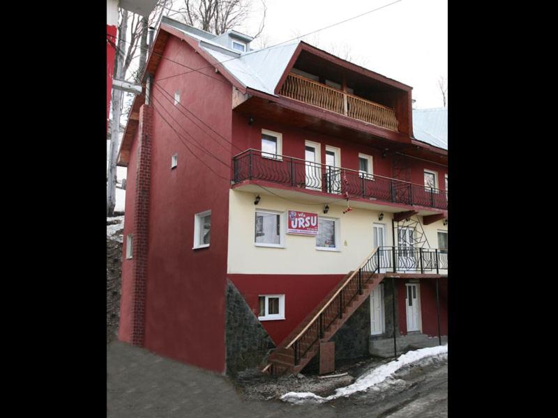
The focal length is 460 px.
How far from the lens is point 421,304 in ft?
57.3

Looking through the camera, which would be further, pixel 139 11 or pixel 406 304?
pixel 406 304

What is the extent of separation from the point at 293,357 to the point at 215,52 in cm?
1009

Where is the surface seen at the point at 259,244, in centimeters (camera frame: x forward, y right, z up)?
(1306, -56, -100)

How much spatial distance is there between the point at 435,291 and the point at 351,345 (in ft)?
17.3

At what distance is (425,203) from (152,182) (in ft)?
34.1

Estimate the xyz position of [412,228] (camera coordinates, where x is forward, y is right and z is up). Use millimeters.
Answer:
(17391, 5033, -749)

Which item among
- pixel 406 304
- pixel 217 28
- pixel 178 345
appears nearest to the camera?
pixel 178 345

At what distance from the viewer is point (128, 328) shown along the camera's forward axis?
16.6 m

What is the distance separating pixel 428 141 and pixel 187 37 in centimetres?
978

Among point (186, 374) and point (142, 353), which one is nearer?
point (186, 374)

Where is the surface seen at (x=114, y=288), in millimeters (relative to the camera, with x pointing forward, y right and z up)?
(19281, -6862, -3337)

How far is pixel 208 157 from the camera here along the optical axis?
14.1m

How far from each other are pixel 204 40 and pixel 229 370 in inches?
428

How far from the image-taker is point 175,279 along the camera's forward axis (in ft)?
49.0

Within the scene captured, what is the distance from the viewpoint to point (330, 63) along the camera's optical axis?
1513cm

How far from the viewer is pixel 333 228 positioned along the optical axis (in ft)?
49.4

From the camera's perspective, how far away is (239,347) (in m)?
12.1

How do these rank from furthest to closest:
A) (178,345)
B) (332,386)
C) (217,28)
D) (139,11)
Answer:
(217,28)
(178,345)
(332,386)
(139,11)

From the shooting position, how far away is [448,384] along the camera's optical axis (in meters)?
1.55

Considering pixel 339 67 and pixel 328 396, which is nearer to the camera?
pixel 328 396

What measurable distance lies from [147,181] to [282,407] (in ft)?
35.5

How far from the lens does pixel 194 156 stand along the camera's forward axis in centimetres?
1493
